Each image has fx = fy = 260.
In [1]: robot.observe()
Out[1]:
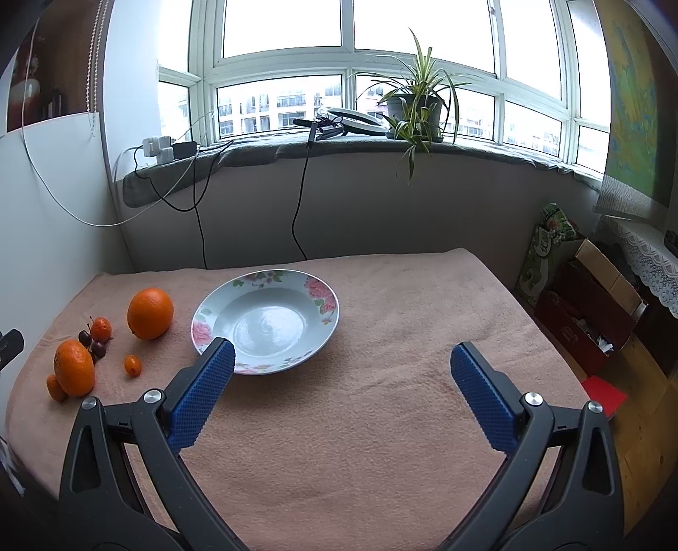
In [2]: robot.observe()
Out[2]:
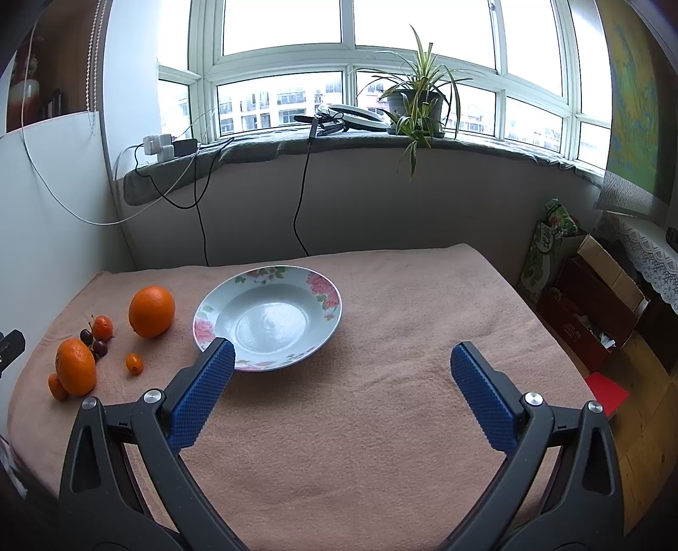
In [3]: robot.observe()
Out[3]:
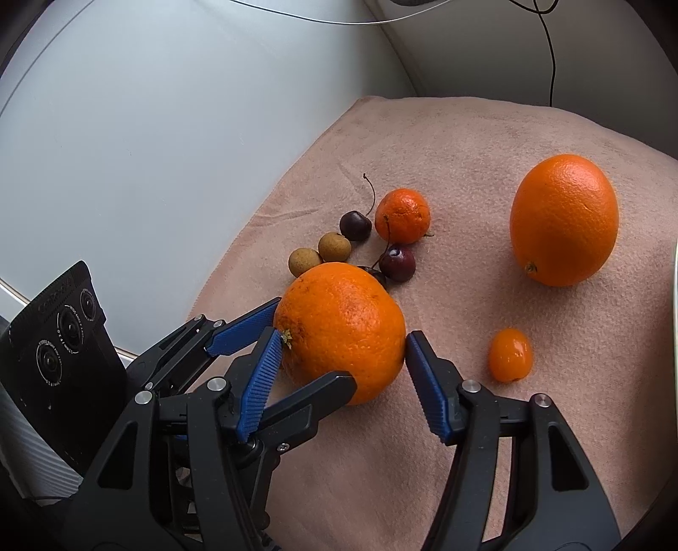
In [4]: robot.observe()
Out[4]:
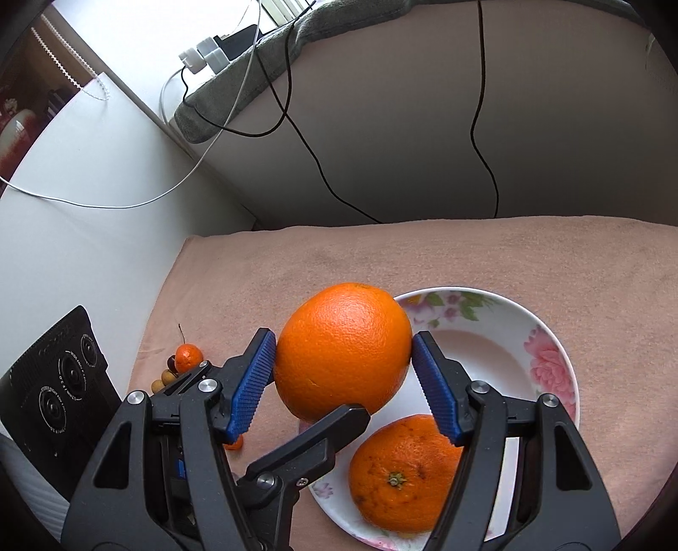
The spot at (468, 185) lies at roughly 31.7cm from the camera.
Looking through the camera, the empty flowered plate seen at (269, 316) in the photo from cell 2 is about 31.6cm away.
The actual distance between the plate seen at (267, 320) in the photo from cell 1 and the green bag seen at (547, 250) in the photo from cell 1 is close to 75.1cm.
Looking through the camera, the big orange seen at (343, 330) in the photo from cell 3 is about 10.6cm away.
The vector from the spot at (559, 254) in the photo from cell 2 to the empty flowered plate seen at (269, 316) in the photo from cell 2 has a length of 76.0cm.
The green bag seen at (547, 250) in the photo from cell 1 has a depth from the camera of 58.4cm.
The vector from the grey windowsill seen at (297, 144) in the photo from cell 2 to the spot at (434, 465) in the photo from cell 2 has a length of 54.0cm.
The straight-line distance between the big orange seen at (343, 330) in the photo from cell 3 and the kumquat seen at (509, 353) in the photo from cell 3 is 8.0cm.
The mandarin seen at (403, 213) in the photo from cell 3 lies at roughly 16.1cm from the camera.
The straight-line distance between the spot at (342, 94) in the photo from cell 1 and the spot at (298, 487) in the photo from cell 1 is 137.0cm.
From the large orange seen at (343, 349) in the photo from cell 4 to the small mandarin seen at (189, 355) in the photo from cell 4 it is 24.0cm.
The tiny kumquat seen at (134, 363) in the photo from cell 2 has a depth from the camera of 22.2cm.
